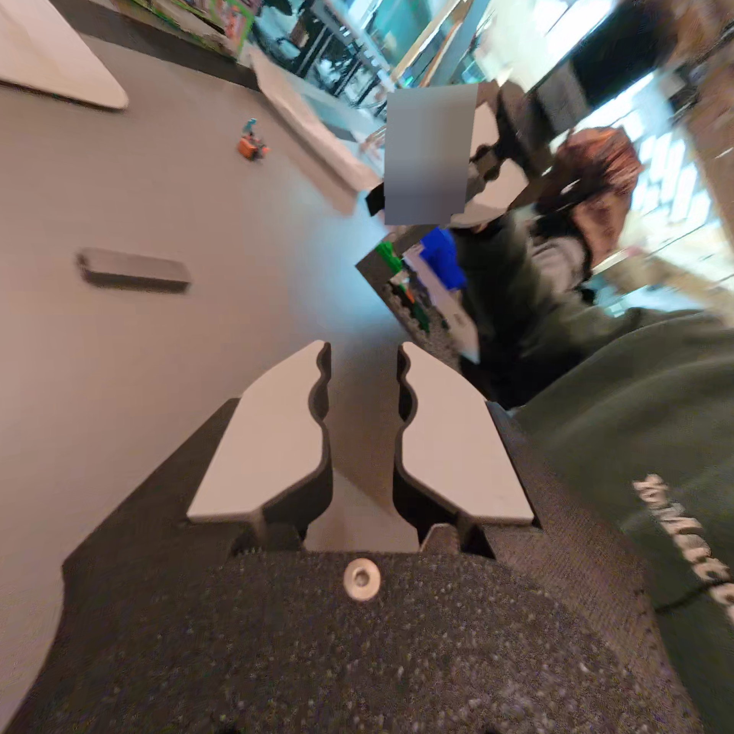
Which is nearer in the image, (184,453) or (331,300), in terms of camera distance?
(184,453)

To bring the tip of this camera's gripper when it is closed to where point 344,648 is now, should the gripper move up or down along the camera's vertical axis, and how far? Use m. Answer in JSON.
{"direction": "down", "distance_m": 0.048}

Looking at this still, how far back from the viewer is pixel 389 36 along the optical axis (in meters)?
5.00

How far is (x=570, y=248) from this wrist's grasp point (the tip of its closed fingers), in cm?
100.3

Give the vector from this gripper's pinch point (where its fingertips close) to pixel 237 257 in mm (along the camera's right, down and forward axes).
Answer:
(-102, -78, 102)

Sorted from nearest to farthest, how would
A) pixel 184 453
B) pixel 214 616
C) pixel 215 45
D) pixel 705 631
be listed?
1. pixel 214 616
2. pixel 184 453
3. pixel 705 631
4. pixel 215 45

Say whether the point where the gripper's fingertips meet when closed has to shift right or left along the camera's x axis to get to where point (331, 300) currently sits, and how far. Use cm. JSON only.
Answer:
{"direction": "left", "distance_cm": 3.5}

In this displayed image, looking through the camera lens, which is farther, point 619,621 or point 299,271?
point 299,271

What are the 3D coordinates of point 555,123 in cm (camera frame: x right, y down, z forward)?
(15.4, -19.9, 25.2)

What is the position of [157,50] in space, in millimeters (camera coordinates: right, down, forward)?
(-213, -322, 313)

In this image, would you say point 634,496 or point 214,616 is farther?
point 634,496

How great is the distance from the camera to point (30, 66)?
0.622 feet

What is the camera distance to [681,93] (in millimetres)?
3326

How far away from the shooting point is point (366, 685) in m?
0.04

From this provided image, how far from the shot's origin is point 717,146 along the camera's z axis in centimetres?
345.1

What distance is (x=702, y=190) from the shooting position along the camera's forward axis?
3895 millimetres

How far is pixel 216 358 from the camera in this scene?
0.615ft

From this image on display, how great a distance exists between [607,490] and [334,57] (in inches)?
203.22

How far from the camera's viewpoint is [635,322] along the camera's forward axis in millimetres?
366

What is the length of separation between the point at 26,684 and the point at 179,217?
9.55 inches

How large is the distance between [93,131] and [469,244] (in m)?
0.34

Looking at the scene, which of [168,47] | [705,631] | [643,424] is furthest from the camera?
[168,47]

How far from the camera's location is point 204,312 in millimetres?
198

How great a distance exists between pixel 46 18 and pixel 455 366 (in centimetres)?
38.5

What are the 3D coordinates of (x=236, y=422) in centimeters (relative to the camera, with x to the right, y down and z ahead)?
(-3.6, 1.5, 8.3)

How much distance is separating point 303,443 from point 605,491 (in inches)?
11.56

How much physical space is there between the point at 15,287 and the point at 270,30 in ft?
17.09
